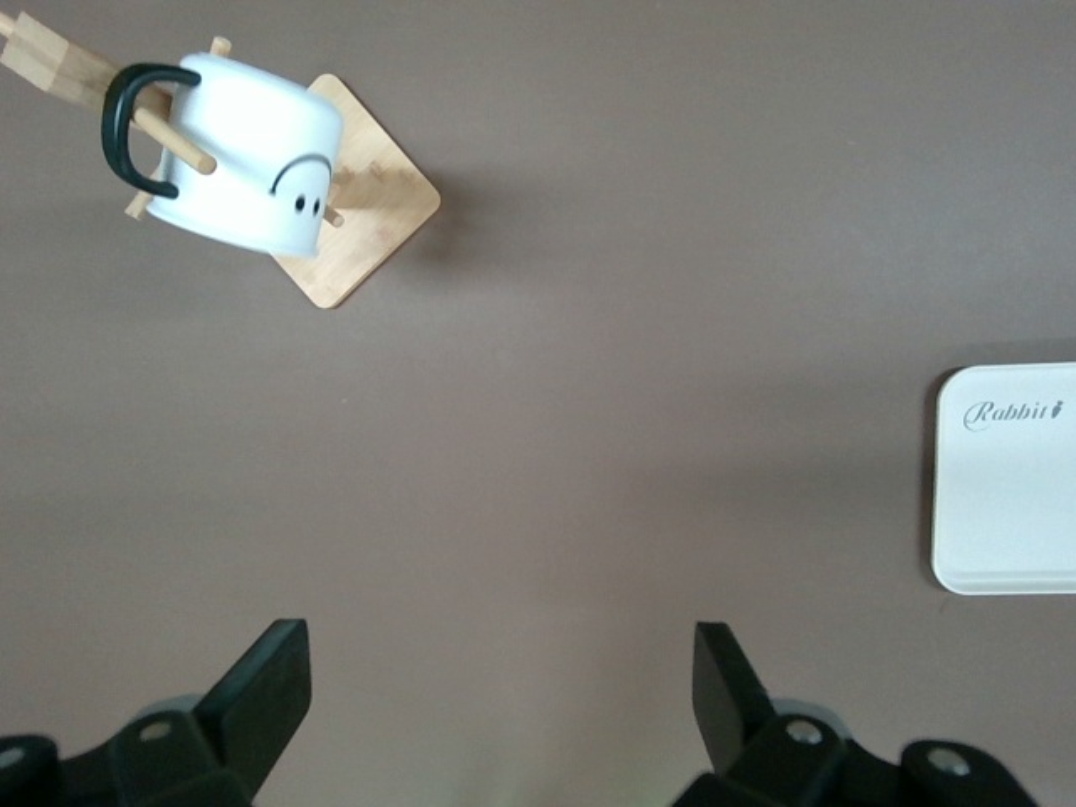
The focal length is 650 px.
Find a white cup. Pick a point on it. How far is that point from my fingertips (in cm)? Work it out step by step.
Where the fingertips would meet: at (502, 656), depth ≈ 16.4 cm
White cup: at (271, 133), depth ≈ 33.7 cm
Forward = object depth − fingertip depth = 33.7 − 16.4 = 17.3 cm
Right of the fingertips ≈ -13.1 cm
Down from the fingertips ≈ -20.6 cm
Distance = √(forward² + right² + down²) = √(17.3² + (-13.1)² + (-20.6)²) = 29.9 cm
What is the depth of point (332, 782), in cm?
70.7
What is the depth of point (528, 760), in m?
0.687
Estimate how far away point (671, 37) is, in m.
0.582
